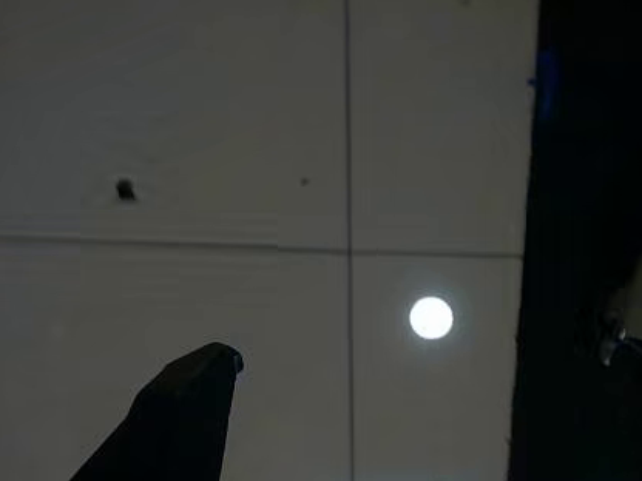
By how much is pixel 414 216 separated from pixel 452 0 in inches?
9.10

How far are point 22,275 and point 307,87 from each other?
476mm

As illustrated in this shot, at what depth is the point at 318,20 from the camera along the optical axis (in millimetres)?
717

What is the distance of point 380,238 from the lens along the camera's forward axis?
0.732 metres

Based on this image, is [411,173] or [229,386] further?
[411,173]

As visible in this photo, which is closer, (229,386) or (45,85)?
(229,386)

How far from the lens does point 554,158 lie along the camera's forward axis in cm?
64.9

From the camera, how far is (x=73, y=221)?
2.836 feet

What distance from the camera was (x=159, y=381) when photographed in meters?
0.090

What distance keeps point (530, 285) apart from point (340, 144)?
0.267 metres

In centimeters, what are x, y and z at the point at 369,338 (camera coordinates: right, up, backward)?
(5.9, -11.8, -75.6)

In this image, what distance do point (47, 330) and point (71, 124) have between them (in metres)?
0.281

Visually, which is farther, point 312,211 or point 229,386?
point 312,211

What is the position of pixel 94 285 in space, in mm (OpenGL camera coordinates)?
(-297, -61, -863)

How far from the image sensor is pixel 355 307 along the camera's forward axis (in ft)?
2.479

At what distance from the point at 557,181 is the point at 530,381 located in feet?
0.755

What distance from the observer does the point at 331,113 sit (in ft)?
2.388

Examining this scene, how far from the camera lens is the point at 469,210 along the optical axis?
0.692 meters

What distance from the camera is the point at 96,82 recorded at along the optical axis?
840 mm

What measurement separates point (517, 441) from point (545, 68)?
42.1 centimetres

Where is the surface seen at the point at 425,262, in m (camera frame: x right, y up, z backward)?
(0.120, -0.026, -0.718)

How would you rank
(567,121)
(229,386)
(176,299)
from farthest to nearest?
(176,299) → (567,121) → (229,386)

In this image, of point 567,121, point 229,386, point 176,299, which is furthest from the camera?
point 176,299
